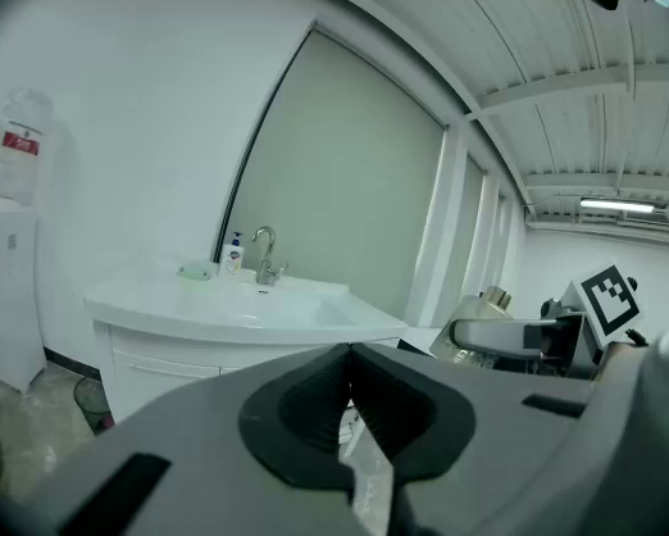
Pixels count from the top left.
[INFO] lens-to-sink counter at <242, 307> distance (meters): 0.76
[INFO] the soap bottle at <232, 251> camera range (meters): 0.78
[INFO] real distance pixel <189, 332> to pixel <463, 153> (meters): 2.53
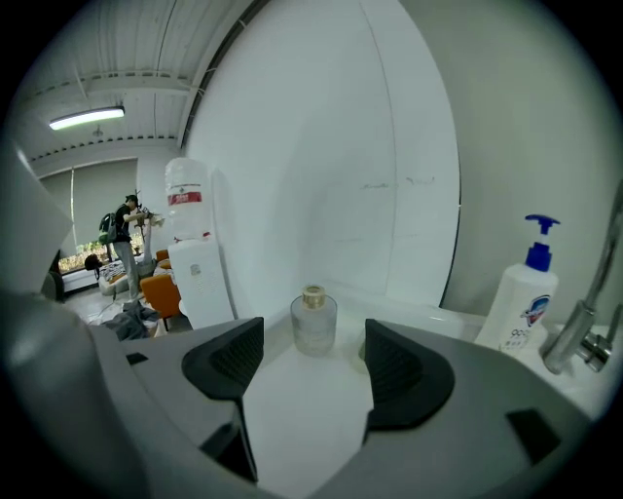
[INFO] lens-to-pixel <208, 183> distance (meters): 0.78
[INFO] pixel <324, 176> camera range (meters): 0.29
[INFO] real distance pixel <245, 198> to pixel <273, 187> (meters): 0.19
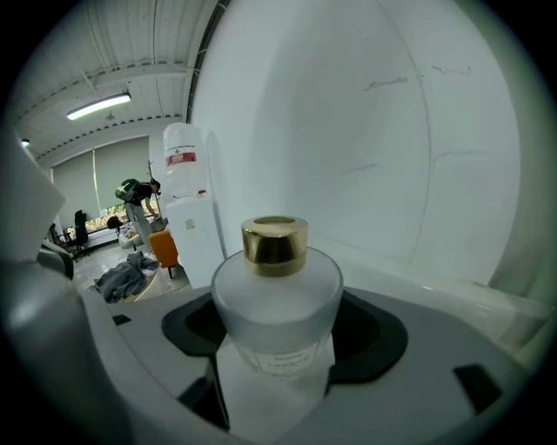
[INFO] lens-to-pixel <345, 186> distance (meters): 0.14
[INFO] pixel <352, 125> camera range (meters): 0.12
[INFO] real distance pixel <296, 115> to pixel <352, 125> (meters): 0.10
